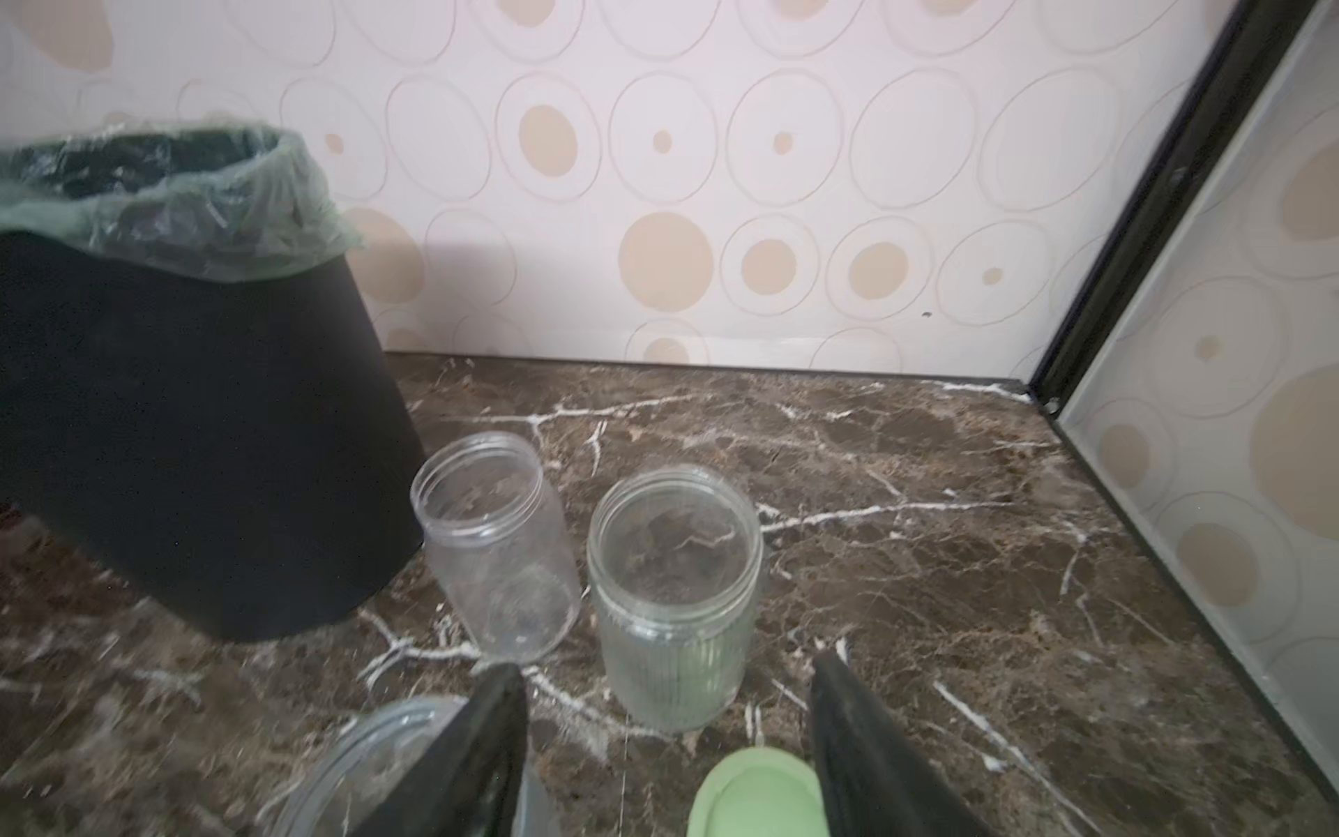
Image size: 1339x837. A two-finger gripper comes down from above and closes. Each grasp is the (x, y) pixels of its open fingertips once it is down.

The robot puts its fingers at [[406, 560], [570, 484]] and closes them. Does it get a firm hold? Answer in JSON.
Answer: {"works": true}

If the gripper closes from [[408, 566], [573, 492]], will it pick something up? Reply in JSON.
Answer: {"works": true}

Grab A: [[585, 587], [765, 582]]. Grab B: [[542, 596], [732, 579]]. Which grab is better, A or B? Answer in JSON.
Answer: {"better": "A", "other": "finger_hits_object"}

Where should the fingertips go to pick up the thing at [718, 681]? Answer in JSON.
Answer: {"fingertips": [[584, 590], [767, 588]]}

